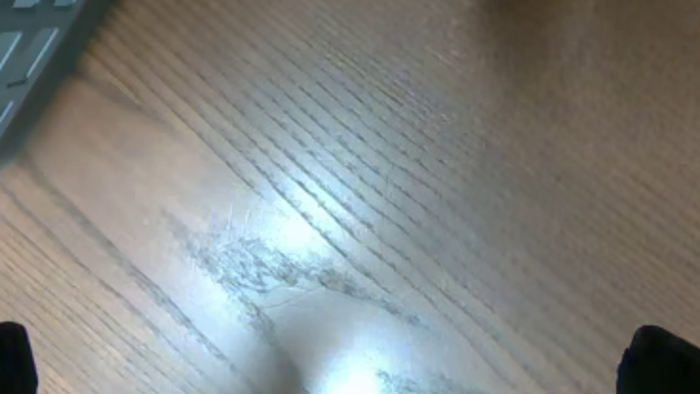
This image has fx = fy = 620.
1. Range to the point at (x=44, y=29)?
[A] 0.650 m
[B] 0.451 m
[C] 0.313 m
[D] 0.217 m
D
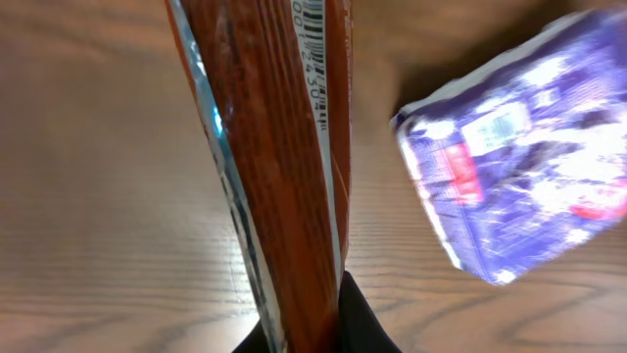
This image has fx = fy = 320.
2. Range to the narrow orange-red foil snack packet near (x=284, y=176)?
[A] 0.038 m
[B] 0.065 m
B
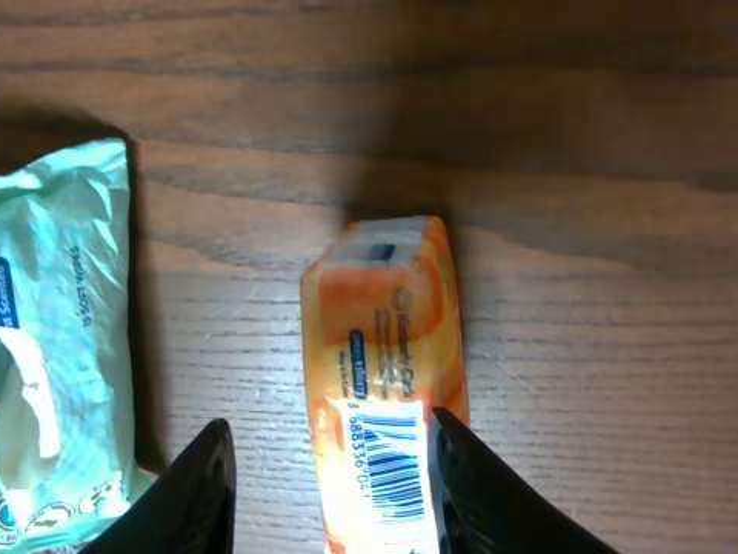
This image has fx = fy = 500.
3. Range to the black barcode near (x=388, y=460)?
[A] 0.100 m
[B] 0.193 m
A
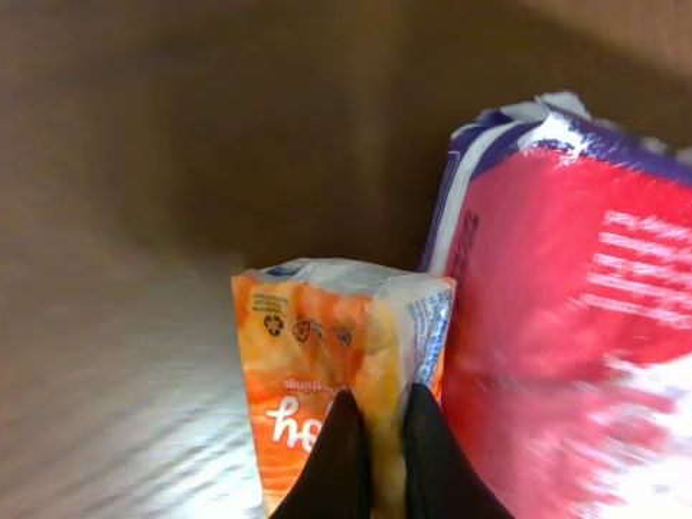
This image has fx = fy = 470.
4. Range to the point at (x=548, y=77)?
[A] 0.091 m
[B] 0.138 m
B
